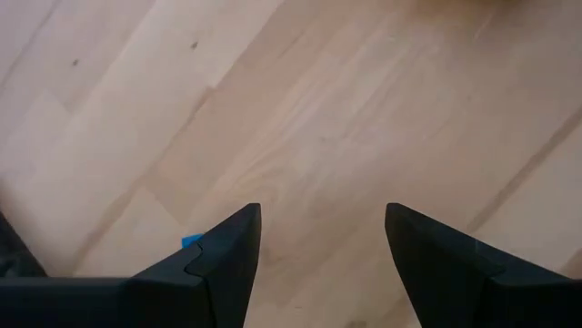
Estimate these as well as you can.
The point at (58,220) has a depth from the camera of 24.4 cm.
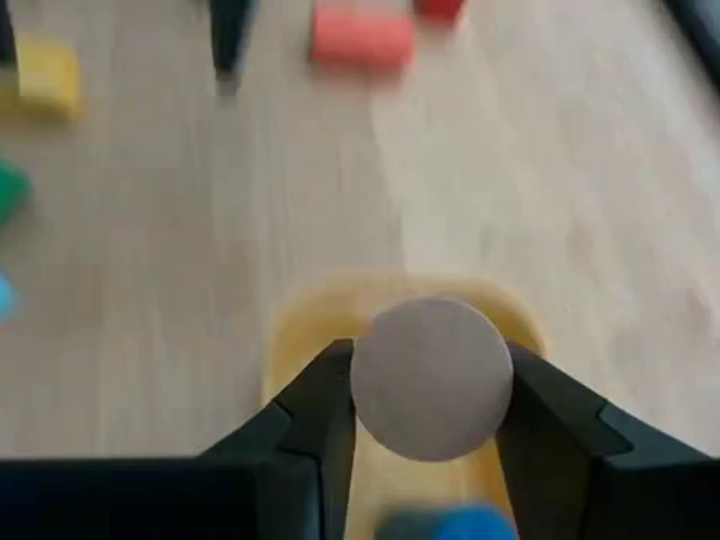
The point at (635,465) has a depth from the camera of 5.3 cm.
